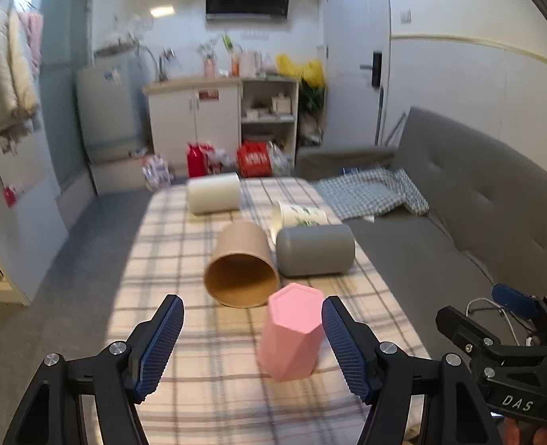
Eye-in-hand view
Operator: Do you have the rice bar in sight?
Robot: no
Operator: how far away is the point at column 78, row 239 from the point at column 188, row 124
In inches, please.
Robot: 45.9 inches
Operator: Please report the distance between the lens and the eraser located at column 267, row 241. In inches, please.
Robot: can't see any eraser
Operator: distance from camera to the grey cup located at column 315, row 252 (inches)?
Robot: 12.6 inches
Operator: How far off is the plaid desk located at column 189, row 266 from whoever took this picture (inches)?
Robot: 14.0 inches
Operator: Does this frame include the white cup?
Robot: yes
